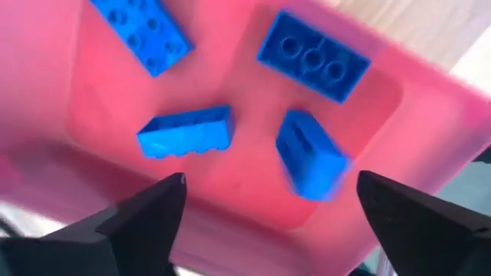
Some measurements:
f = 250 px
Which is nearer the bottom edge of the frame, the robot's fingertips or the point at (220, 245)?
The point at (220, 245) is closer to the bottom edge than the robot's fingertips.
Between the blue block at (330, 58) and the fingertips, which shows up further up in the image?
In the image, the blue block at (330, 58) appears further up.
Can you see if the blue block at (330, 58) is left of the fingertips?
No.
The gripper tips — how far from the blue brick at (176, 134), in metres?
Around 0.098 m to the blue brick at (176, 134).
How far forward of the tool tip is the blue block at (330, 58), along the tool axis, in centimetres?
Close to 6.9 cm.
